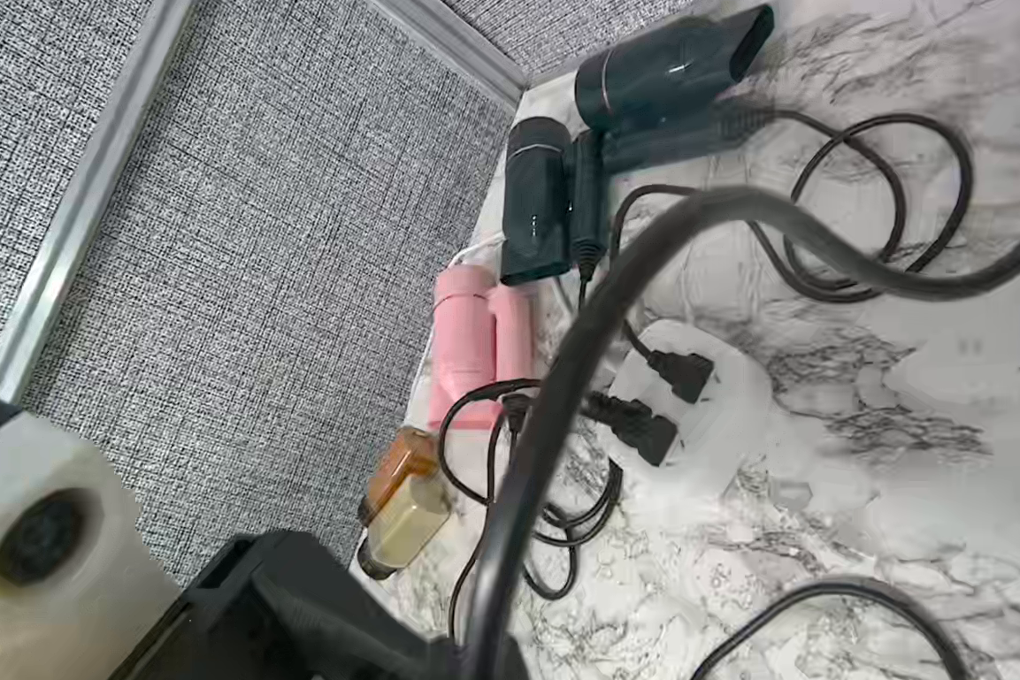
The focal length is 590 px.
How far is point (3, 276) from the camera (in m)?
0.579
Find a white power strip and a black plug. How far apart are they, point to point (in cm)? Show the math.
White power strip: pixel (724, 423), depth ≈ 34.7 cm
Black plug: pixel (641, 430), depth ≈ 37.4 cm
Gap across the image ≈ 4.2 cm
Depth gap = 37.4 − 34.7 = 2.7 cm
Total distance = √(gap across the image² + depth gap²) = √(4.2² + 2.7²) = 5.0 cm
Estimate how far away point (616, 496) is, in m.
0.428
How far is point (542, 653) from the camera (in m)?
0.435
